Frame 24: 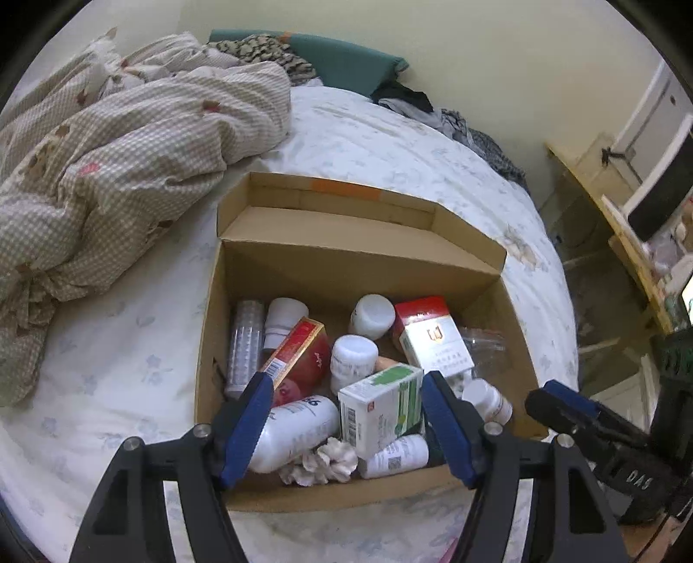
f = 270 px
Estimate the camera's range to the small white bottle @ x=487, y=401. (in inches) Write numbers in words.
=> eight inches
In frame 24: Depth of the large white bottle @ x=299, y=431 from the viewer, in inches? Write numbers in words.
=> six inches
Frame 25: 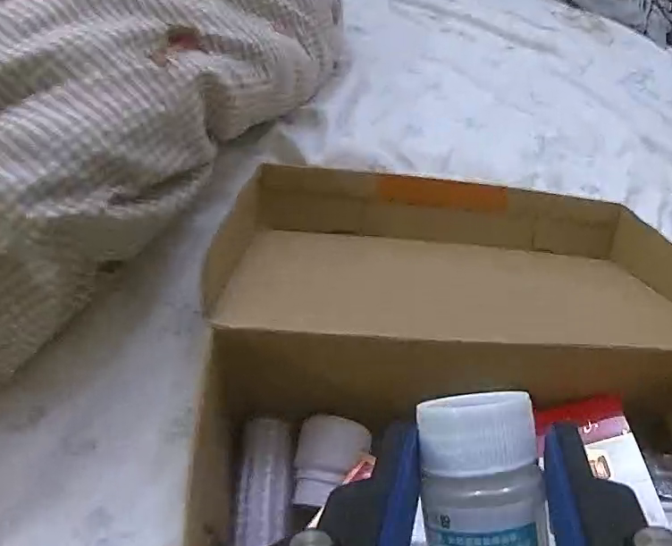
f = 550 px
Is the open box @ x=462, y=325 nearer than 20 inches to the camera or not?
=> yes
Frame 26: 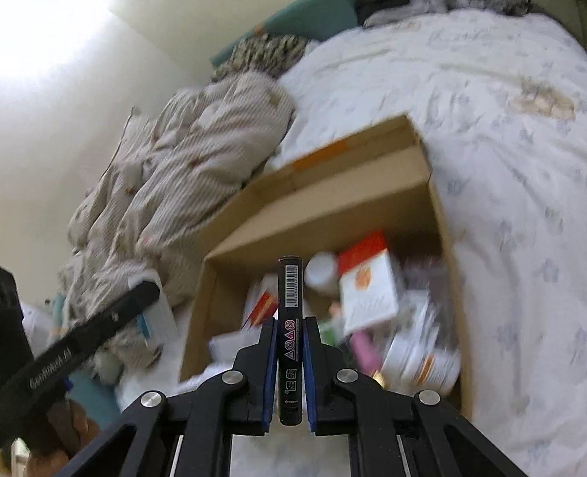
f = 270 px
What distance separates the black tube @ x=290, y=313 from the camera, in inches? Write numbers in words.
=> four inches
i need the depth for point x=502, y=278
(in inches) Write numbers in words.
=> eight inches
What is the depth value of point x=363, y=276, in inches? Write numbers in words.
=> nine inches
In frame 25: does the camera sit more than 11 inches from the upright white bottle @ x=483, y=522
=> no
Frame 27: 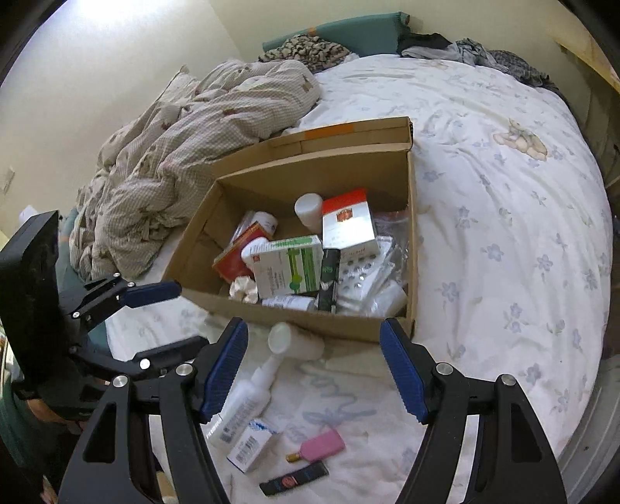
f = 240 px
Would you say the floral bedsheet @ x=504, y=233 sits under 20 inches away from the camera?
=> yes
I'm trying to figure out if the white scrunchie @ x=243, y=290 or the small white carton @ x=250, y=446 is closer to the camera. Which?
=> the small white carton
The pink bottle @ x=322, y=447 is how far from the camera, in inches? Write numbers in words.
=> seven inches
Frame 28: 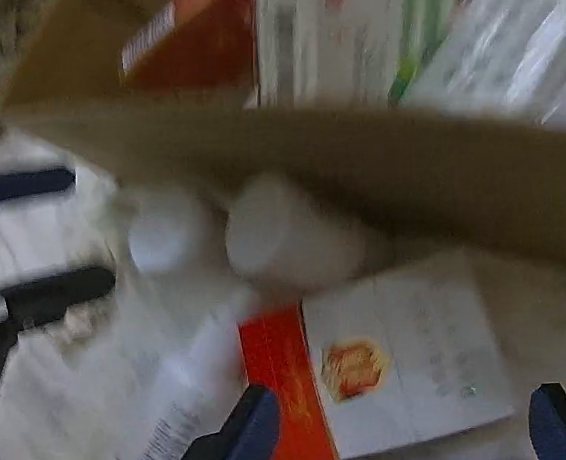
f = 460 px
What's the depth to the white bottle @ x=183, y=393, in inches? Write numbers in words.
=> seven inches
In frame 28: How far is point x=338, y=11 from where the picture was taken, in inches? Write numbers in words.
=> five inches
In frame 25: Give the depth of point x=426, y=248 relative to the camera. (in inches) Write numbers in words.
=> sixteen inches
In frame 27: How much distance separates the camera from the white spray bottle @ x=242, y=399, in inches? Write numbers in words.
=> eight inches
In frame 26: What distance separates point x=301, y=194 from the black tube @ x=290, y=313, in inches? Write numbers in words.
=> twelve inches
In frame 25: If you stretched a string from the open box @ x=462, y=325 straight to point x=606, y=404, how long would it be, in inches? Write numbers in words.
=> four inches
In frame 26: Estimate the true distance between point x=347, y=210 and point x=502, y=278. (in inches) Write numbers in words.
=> seven inches
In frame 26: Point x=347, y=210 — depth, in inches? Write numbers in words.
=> nine inches
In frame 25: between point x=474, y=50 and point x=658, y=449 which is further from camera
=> point x=474, y=50
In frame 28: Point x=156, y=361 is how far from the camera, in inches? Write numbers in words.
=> nine inches
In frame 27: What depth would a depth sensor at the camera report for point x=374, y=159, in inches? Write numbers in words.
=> ten inches
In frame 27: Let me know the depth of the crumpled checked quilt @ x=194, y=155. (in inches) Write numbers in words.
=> fifteen inches
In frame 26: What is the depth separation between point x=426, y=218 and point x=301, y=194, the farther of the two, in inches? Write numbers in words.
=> seven inches
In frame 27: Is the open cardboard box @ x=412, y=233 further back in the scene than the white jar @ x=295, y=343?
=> no
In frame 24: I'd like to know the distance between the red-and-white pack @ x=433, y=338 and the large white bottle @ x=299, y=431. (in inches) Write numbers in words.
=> six inches
